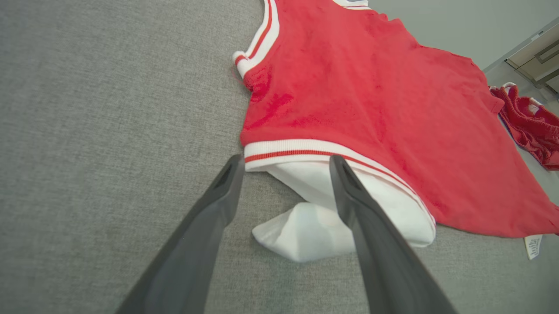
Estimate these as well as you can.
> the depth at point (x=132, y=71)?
From the viewpoint of this photo, point (x=132, y=71) is 12.5 cm away.
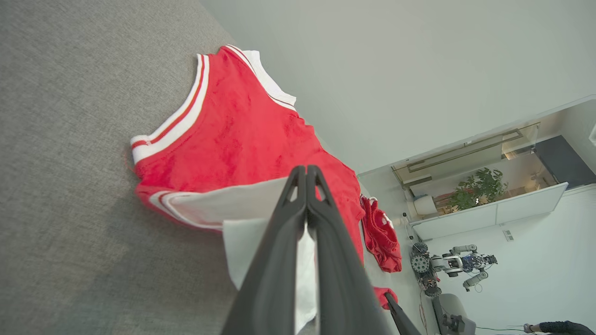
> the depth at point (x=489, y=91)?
From the viewpoint of this photo, point (x=489, y=91) is 70.0 cm away.
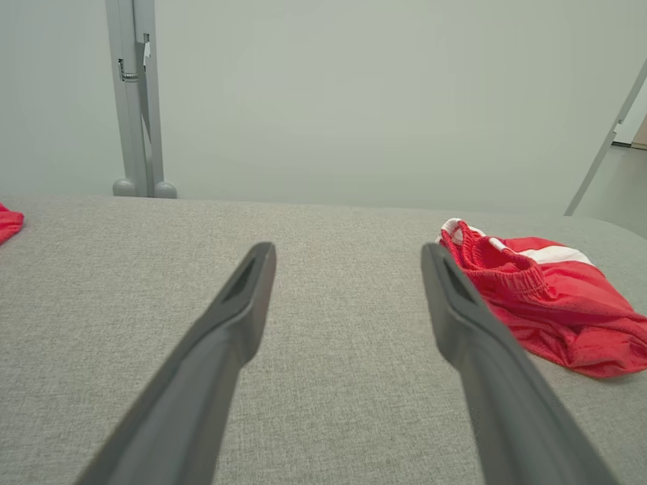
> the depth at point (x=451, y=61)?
From the viewpoint of this photo, point (x=451, y=61) is 63.8 cm away.
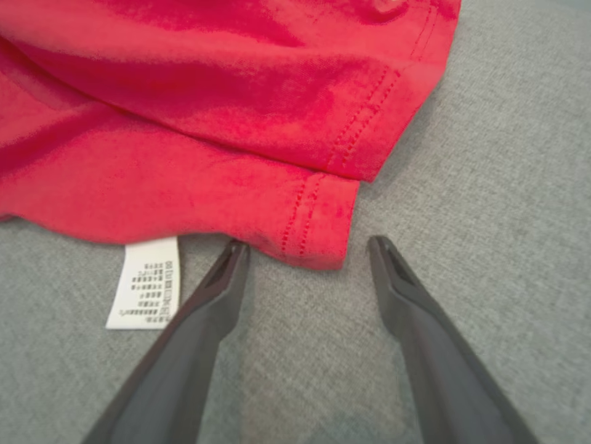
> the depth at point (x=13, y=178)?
From the viewpoint of this photo, point (x=13, y=178) is 13.5 cm away.
